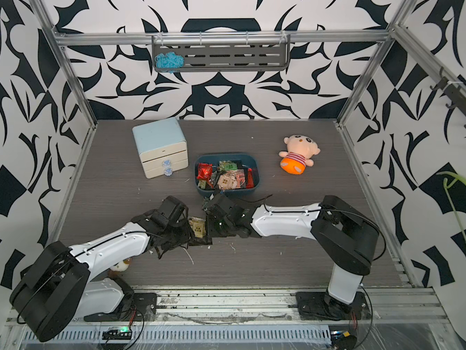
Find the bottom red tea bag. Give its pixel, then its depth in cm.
(250, 185), 98.5 cm
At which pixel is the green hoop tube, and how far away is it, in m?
(445, 181), 0.723 m
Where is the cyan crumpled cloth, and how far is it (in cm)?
(169, 62), 92.1 cm
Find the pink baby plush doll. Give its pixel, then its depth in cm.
(301, 149), 102.5 cm
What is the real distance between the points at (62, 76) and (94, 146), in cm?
30.8
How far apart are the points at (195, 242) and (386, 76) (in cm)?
91.8
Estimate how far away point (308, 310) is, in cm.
74.1
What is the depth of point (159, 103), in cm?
119.4
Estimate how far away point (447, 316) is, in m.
0.743
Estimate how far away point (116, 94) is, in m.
1.149
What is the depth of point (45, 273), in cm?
43.4
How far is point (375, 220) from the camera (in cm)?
93.0
